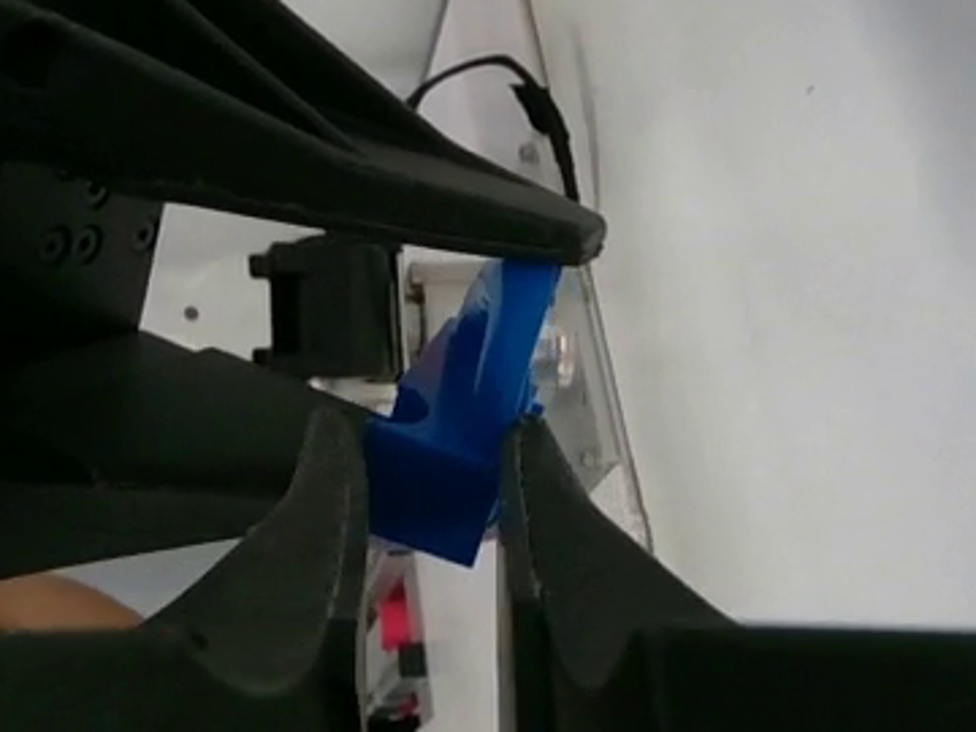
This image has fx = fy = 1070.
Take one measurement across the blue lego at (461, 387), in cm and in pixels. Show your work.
Physical size ~ 4.2 cm
Endpoints: (404, 543), (509, 261)
Size in the image = sqrt((509 - 404)**2 + (543 - 261)**2) = 301 px
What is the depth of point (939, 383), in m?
0.288
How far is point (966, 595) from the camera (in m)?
0.279
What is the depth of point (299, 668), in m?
0.063
